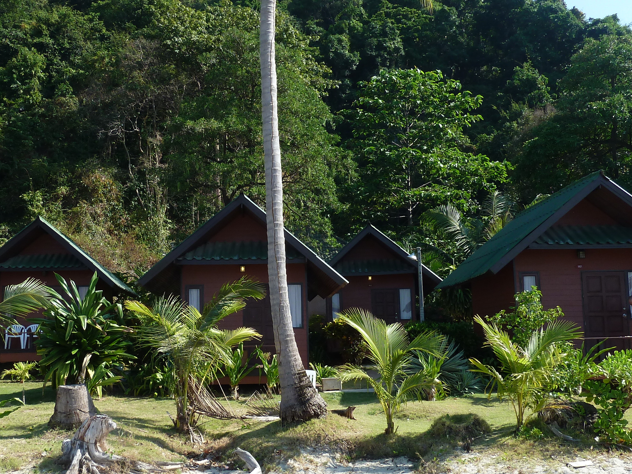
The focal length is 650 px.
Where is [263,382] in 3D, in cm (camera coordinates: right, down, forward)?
(-120, 330, 1458)

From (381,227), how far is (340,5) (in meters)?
20.2

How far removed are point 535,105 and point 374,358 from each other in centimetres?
3377

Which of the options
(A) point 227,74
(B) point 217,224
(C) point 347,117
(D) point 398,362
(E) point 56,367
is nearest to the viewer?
(D) point 398,362

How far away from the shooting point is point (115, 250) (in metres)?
28.6

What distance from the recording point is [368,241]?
2407cm

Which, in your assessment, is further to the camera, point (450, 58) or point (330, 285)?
point (450, 58)

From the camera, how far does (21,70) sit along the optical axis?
116 ft

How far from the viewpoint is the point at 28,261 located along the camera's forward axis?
17873 mm

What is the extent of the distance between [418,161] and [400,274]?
9.37m

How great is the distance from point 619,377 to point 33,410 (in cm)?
951

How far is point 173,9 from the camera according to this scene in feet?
111

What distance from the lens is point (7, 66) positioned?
36128 millimetres

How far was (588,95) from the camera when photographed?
27.9 metres

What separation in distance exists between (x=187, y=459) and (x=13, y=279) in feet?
36.9

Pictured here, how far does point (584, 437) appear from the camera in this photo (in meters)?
8.75

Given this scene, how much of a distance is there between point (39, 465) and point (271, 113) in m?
6.00

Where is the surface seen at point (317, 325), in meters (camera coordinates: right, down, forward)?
(0.04, 2.94, 21.52)

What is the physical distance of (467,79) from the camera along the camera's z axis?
44.0 metres

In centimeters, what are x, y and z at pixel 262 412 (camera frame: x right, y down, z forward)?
(-96, 314, 1149)

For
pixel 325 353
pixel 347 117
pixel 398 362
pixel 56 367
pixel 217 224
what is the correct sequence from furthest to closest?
pixel 347 117 → pixel 325 353 → pixel 217 224 → pixel 56 367 → pixel 398 362

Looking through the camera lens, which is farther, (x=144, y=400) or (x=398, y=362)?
(x=144, y=400)

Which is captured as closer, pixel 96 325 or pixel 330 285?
pixel 96 325
